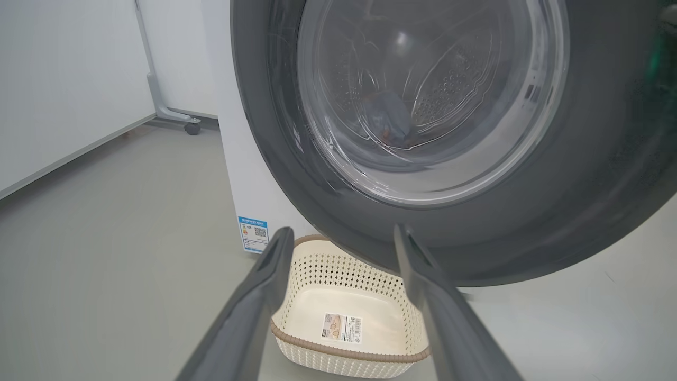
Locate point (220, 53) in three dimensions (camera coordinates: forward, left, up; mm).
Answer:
(352, 164, 206)

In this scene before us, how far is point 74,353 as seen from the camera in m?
0.371

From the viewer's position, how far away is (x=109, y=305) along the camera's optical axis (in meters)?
0.436

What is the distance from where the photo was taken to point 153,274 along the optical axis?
19.71 inches

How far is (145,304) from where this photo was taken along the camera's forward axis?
45.8 centimetres

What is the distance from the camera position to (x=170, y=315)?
0.458m

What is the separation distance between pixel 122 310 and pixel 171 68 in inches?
38.46

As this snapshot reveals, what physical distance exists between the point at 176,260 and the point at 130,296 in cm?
10.0

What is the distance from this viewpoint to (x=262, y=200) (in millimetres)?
519

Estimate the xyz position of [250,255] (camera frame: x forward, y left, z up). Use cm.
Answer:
(59.7, 20.5, -12.1)

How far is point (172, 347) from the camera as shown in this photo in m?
0.425

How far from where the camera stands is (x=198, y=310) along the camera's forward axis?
18.91 inches
